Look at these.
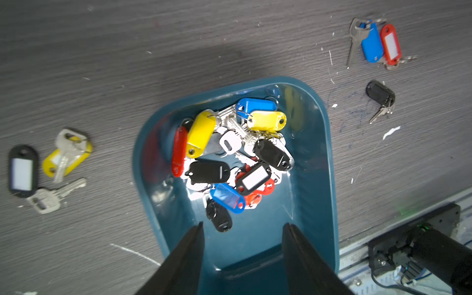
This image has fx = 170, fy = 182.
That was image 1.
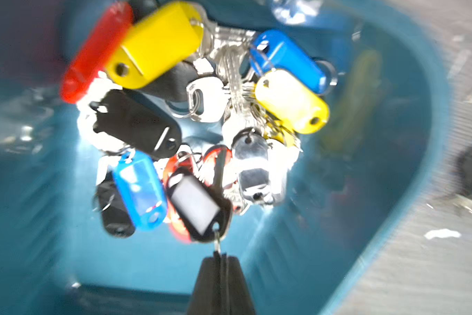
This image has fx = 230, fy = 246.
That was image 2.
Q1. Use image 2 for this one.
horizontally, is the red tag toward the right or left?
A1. Left

